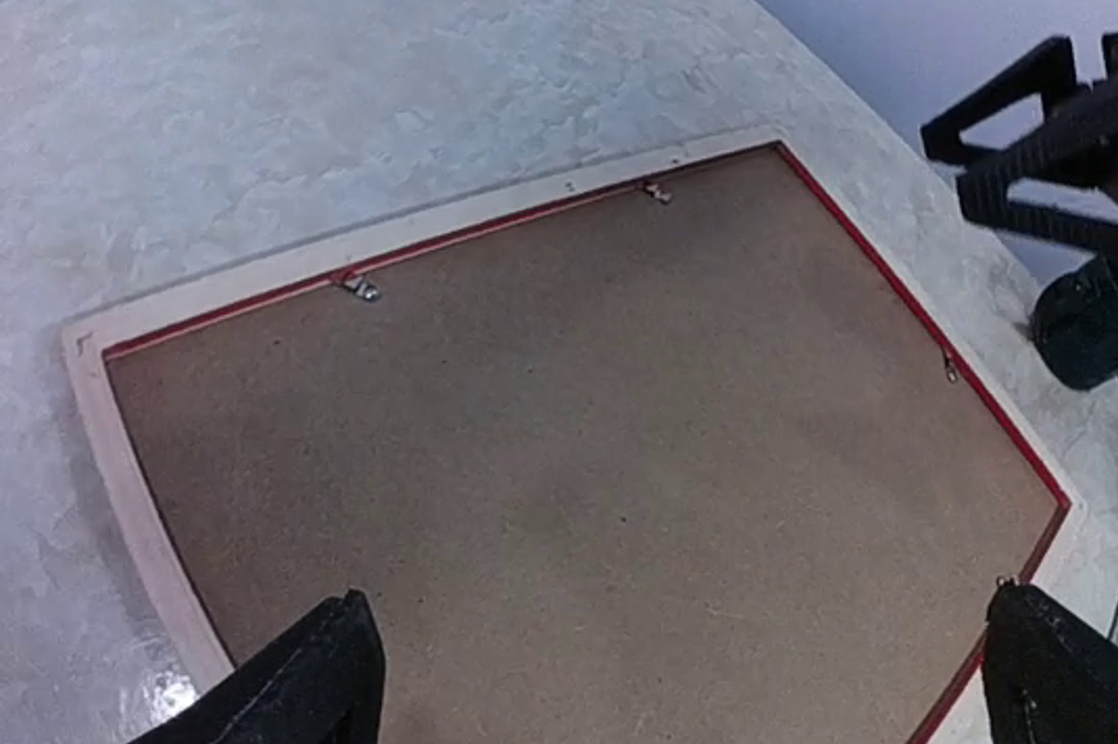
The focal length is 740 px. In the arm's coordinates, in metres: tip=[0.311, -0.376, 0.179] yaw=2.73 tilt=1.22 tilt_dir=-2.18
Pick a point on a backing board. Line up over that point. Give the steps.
Backing board: at (585, 444)
Where the gripper would land: (440, 726)
Error right in the picture ≈ 0.044 m
Error up in the picture ≈ 0.119 m
Picture right, in the arm's axes = (cos(yaw), sin(yaw)) = (cos(2.73), sin(2.73)) = (-0.916, 0.400)
Picture up, in the arm's axes = (-sin(yaw), cos(yaw)) = (-0.400, -0.916)
Move = error right × picture right + error up × picture up = 0.044 × (-0.916, 0.400) + 0.119 × (-0.400, -0.916) = (-0.088, -0.091) m
New position = tip + move = (0.311, -0.376) + (-0.088, -0.091) = (0.223, -0.467) m
Distance to move = √((-0.088)² + (-0.091)²) = 0.127 m
Lined up before the move (within 0.02 m)? 0.127 ≥ 0.02, so no
